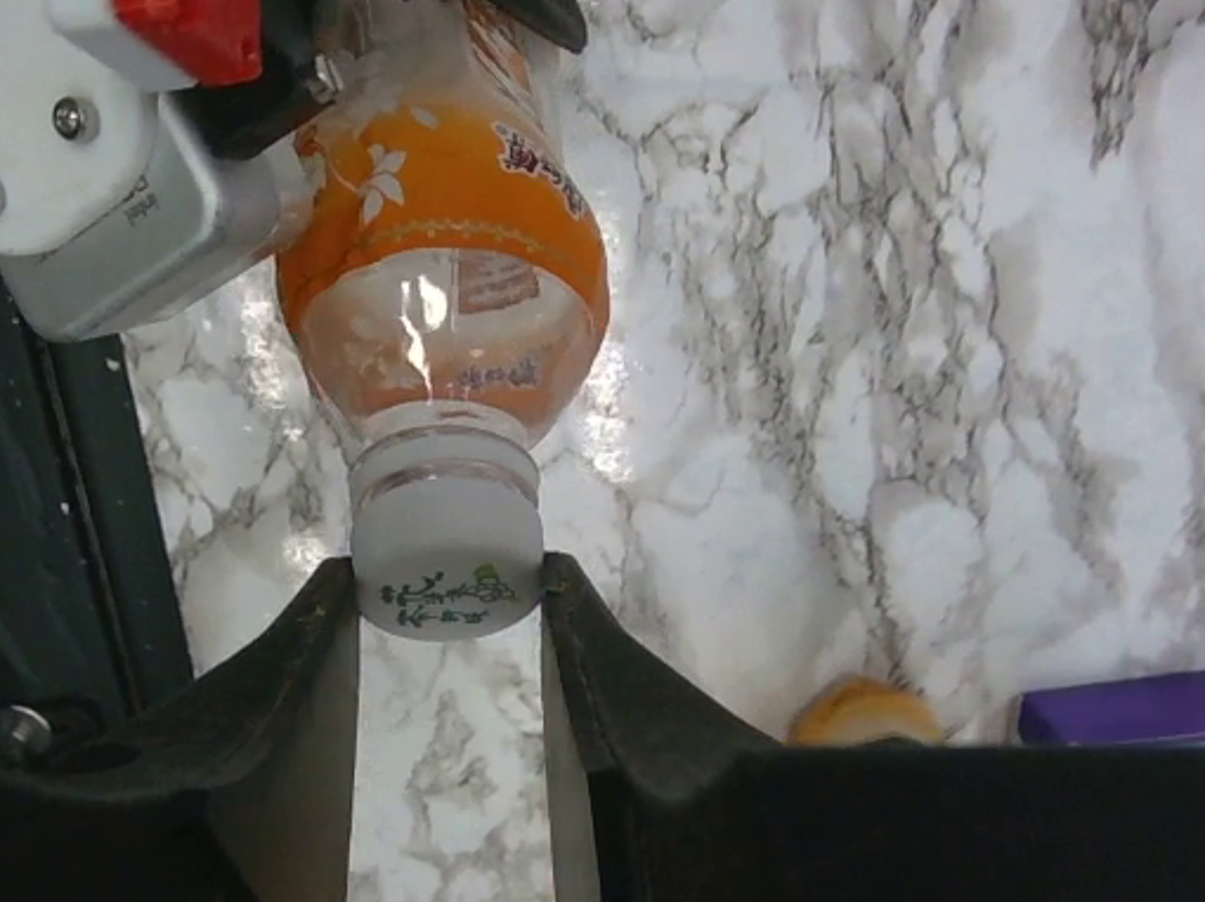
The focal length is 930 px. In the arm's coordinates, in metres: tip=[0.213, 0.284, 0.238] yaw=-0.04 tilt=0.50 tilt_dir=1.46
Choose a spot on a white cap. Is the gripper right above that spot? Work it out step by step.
White cap: at (447, 534)
Spot straight below the gripper: (455, 573)
Error right in the picture ≈ 0.000 m
Error up in the picture ≈ 0.012 m
Picture right, in the arm's axes = (cos(yaw), sin(yaw)) = (cos(-0.04), sin(-0.04)) = (0.999, -0.040)
Picture up, in the arm's axes = (-sin(yaw), cos(yaw)) = (0.040, 0.999)
Move = error right · picture right + error up · picture up = 0.000 · (0.999, -0.040) + 0.012 · (0.040, 0.999) = (0.000, 0.012) m
Goal = tip + move = (0.213, 0.284) + (0.000, 0.012) = (0.213, 0.296) m
Length of the move = √(0.000² + 0.012²) = 0.012 m
Lined up (within 0.02 m)? 0.012 < 0.02, so yes
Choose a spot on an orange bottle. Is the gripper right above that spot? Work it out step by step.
Orange bottle: at (443, 282)
Spot straight below the gripper: (455, 573)
Error right in the picture ≈ -0.001 m
Error up in the picture ≈ 0.042 m
Picture right, in the arm's axes = (cos(yaw), sin(yaw)) = (cos(-0.04), sin(-0.04)) = (0.999, -0.040)
Picture up, in the arm's axes = (-sin(yaw), cos(yaw)) = (0.040, 0.999)
Move = error right · picture right + error up · picture up = -0.001 · (0.999, -0.040) + 0.042 · (0.040, 0.999) = (0.001, 0.042) m
Goal = tip + move = (0.213, 0.284) + (0.001, 0.042) = (0.214, 0.326) m
Length of the move = √(0.001² + 0.042²) = 0.042 m
Lined up (within 0.02 m)? 0.042 ≥ 0.02, so no
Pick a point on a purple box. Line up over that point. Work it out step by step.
Purple box: at (1173, 707)
Spot straight below the gripper: (455, 573)
Error right in the picture ≈ 0.322 m
Error up in the picture ≈ -0.194 m
Picture right, in the arm's axes = (cos(yaw), sin(yaw)) = (cos(-0.04), sin(-0.04)) = (0.999, -0.040)
Picture up, in the arm's axes = (-sin(yaw), cos(yaw)) = (0.040, 0.999)
Move = error right · picture right + error up · picture up = 0.322 · (0.999, -0.040) + (-0.194) · (0.040, 0.999) = (0.314, -0.207) m
Goal = tip + move = (0.213, 0.284) + (0.314, -0.207) = (0.527, 0.077) m
Length of the move = √(0.314² + (-0.207)²) = 0.376 m
Already lined up (within 0.02 m)? 0.376 ≥ 0.02, so no
